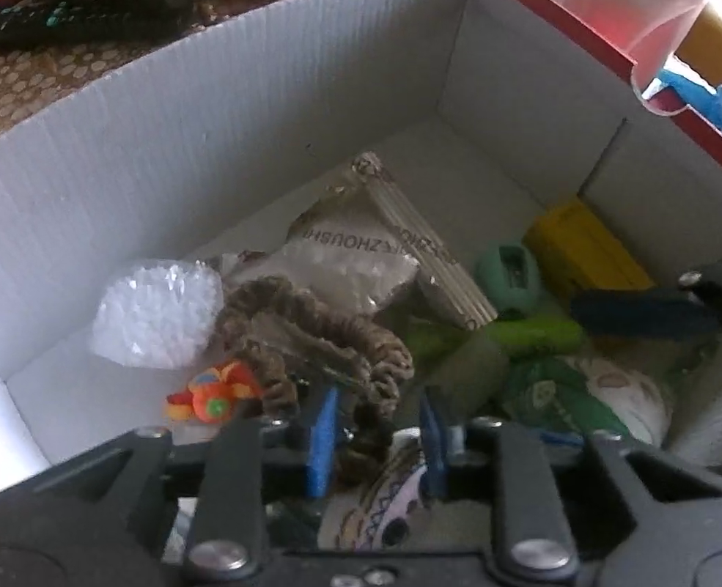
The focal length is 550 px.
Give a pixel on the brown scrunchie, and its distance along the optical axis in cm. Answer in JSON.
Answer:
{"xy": [316, 330], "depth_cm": 19.0}

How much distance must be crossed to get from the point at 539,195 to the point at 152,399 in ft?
0.734

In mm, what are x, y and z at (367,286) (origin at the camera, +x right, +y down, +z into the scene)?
(2, -2, 205)

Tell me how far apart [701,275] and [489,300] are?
0.109 m

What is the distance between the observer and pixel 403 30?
23.7 cm

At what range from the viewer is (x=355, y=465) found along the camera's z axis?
0.164 meters

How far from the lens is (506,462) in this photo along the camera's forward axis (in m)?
0.085

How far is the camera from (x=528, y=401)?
0.204 m

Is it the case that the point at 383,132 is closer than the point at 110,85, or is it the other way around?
the point at 110,85

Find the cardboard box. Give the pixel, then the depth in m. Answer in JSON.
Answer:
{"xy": [218, 102], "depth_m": 0.196}

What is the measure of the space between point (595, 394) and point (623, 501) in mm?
129

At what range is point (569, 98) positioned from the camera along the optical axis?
235mm

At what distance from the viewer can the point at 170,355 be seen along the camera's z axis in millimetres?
209

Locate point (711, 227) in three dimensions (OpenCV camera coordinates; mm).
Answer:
(159, -29, 210)

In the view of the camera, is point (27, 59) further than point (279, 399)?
Yes

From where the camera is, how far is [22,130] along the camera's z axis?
142 millimetres

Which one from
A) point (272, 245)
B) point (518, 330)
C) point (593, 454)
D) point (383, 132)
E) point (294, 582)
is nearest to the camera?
point (294, 582)

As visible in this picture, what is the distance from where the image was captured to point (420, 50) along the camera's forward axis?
10.15 inches

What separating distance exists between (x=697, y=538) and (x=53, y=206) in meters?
0.202
